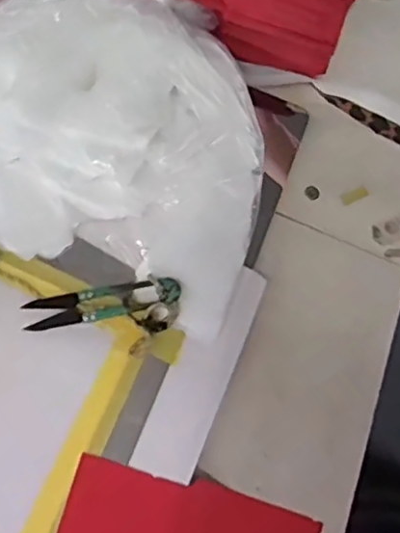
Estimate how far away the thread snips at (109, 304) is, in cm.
42.3
